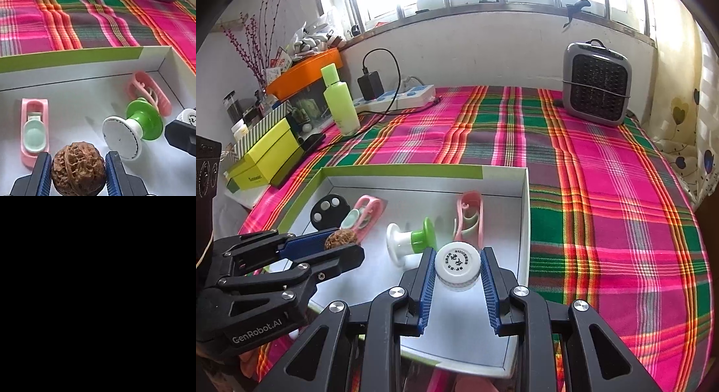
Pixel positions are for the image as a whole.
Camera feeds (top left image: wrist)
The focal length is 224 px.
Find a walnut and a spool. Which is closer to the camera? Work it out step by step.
Walnut: pixel (78, 170), depth ≈ 10.4 cm
Spool: pixel (132, 132), depth ≈ 13.6 cm
Depths: 10.4 < 13.6
Answer: walnut
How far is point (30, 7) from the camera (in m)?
0.27
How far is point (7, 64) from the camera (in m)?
0.16
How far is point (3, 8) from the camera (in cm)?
26.0
